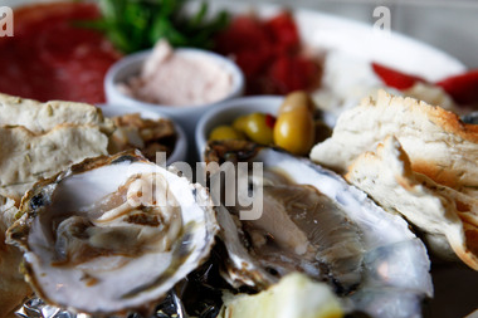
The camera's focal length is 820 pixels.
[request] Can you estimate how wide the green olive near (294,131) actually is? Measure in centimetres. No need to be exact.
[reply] 2 centimetres
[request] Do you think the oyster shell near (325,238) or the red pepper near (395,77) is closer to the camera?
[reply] the oyster shell
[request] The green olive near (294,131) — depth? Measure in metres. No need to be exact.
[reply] 0.40 metres
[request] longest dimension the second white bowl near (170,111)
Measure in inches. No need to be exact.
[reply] 3 inches
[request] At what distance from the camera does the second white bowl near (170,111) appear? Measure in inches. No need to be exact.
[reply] 18 inches
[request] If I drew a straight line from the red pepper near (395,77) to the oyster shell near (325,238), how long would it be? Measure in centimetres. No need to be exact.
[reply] 19 centimetres
